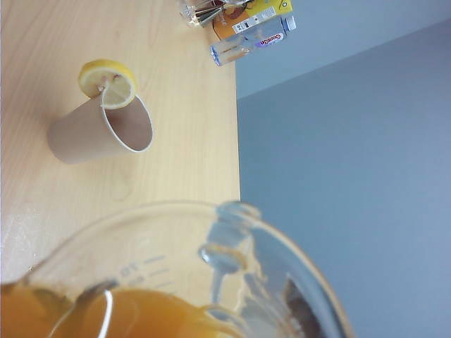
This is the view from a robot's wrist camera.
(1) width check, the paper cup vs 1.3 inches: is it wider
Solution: yes
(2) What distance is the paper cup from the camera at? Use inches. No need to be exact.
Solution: 13
